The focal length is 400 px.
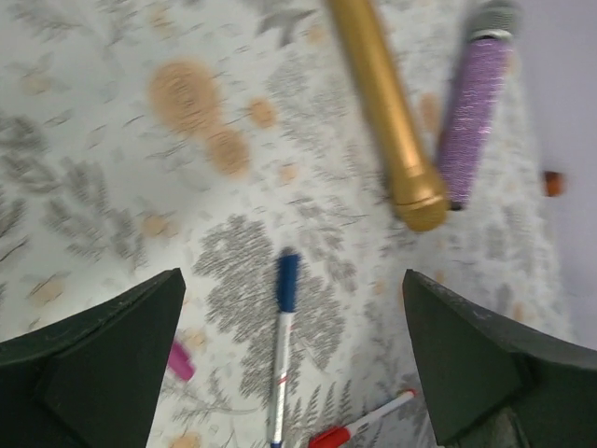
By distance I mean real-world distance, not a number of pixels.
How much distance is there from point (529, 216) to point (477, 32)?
297 mm

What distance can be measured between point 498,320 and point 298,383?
0.776 feet

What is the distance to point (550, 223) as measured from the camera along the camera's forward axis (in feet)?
2.151

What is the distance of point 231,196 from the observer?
0.854 feet

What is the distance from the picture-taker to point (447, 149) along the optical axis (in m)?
0.406

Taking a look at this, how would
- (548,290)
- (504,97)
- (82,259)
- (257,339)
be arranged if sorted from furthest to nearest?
(548,290) → (504,97) → (257,339) → (82,259)

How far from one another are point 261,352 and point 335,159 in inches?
6.20

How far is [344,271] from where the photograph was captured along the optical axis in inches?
13.15

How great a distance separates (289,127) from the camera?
29.0 centimetres

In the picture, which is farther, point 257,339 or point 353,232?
point 353,232

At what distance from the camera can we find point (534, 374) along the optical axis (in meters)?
0.066

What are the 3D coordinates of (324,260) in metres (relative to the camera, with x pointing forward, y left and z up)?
(0.318, -0.020, -0.029)

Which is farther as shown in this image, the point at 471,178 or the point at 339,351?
the point at 471,178

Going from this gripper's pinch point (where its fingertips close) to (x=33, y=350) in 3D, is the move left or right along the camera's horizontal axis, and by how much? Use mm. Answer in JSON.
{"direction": "left", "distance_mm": 46}

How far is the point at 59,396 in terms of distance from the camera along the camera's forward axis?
7.2cm

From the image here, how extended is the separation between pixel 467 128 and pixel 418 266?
0.483 feet

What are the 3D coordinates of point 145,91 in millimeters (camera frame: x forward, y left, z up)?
(222, 85, 73)

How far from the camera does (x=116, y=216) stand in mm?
214

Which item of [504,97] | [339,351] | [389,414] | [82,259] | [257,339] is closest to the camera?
[82,259]

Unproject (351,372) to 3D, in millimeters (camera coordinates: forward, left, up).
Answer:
(345, -46, -129)

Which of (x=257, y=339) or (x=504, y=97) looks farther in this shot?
(x=504, y=97)

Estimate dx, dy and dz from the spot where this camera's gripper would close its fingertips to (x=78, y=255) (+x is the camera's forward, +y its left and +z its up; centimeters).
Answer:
(5.3, 10.9, 0.4)

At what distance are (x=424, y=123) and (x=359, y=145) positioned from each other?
0.343ft

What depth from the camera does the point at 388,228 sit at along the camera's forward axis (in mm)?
370

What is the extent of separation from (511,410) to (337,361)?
271 millimetres

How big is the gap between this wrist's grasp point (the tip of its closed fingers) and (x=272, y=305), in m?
0.143

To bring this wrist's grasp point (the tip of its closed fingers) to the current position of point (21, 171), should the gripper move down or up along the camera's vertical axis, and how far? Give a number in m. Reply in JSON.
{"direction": "up", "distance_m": 0.045}
